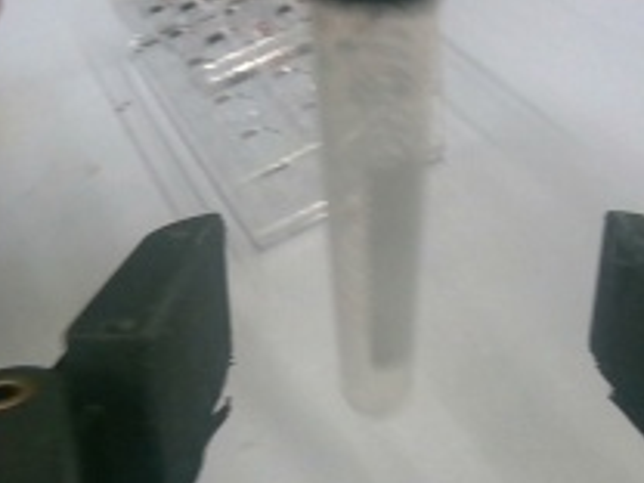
Taking depth into account, what's the distance between pixel (x=521, y=369) and pixel (x=295, y=478)? Reply in plain English. roughly 7 cm
Kindly provide the distance between pixel (x=561, y=267) and pixel (x=274, y=134). Reply in plain English. Close to 11 cm.
What depth would a depth sensor at the camera report for pixel (x=137, y=134)? Reply in plain English. It's about 30 cm away.
